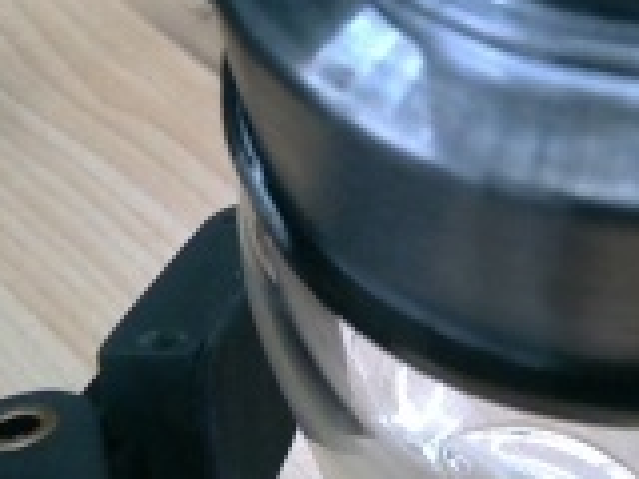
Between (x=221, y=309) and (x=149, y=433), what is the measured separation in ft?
0.038

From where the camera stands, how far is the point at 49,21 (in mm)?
384

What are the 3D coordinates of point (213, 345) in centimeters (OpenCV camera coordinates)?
(-0.8, 0.9, 7.4)

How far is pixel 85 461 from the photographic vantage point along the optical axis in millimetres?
66

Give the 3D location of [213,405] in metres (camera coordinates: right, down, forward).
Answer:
(-0.008, 0.013, 0.074)

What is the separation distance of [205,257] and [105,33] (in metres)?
0.310

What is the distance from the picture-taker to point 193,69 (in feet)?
1.170

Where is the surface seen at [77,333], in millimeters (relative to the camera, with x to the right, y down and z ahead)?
(-73, 29, 292)

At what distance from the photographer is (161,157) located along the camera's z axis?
331 mm

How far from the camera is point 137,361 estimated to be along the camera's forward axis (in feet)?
0.240

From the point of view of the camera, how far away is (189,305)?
0.080m

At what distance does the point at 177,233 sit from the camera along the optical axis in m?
0.309

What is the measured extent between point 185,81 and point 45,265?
0.297ft

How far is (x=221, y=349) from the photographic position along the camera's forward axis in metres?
0.076

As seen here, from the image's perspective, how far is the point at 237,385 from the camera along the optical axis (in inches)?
3.11
